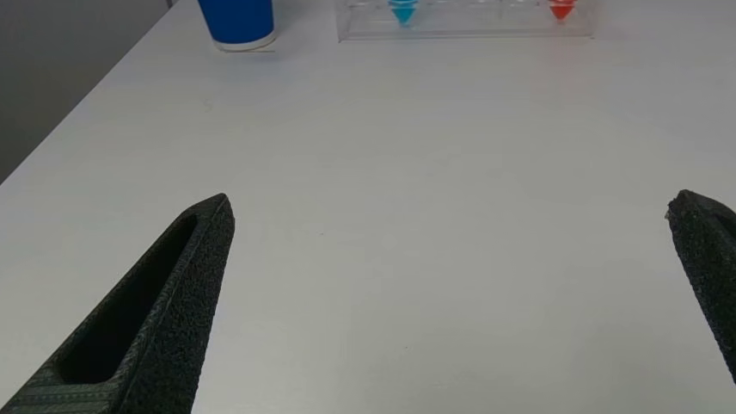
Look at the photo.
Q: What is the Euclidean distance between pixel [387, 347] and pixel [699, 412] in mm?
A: 141mm
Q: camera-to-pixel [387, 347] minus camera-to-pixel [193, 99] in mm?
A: -207mm
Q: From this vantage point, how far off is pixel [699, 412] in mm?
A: 223mm
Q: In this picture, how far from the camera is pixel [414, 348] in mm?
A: 264mm
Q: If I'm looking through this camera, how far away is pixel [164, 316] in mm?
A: 89mm
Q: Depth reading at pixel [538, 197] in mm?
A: 341mm
